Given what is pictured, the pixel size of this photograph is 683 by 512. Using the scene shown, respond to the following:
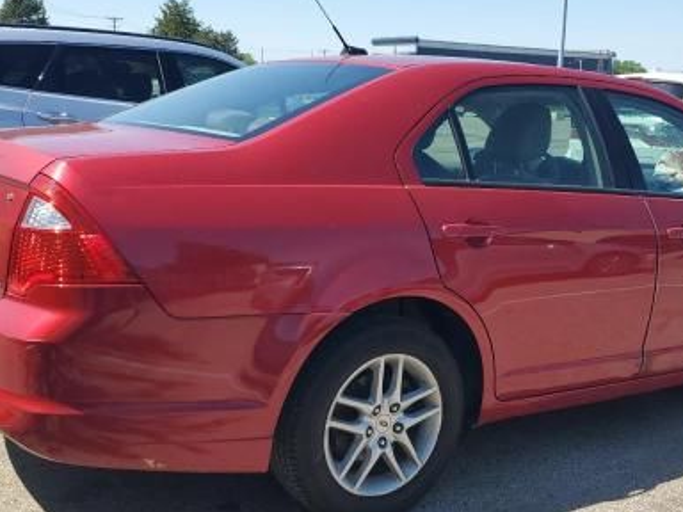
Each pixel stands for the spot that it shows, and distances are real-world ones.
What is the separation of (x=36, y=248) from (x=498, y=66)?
2026 mm

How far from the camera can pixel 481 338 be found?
3640mm

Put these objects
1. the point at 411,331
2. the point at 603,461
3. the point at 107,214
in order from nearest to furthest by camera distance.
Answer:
the point at 107,214
the point at 411,331
the point at 603,461

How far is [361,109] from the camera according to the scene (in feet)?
11.5

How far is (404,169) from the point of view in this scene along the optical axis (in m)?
3.50

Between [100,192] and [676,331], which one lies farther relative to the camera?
[676,331]

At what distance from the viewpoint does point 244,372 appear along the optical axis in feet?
10.1

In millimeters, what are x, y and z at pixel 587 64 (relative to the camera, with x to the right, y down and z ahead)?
(9083, -7037, 36205)

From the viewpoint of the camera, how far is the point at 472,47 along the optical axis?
36.8 meters

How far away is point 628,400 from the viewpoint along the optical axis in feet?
16.5

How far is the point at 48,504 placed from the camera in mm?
3569

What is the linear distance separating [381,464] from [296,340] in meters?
0.72

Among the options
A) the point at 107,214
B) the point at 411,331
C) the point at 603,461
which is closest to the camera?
the point at 107,214

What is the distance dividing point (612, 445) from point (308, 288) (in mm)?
1962

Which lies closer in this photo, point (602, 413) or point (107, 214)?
point (107, 214)

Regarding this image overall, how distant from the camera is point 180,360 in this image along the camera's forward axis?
2.99m

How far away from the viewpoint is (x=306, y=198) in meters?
3.22

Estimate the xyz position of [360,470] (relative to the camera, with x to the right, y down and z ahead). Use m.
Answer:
(0.07, 0.76, 3.45)

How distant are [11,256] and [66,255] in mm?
252

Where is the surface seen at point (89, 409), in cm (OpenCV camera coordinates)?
(-74, 45, 292)

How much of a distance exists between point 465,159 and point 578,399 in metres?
1.17

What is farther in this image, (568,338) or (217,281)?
(568,338)

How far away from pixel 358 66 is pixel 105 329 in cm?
162
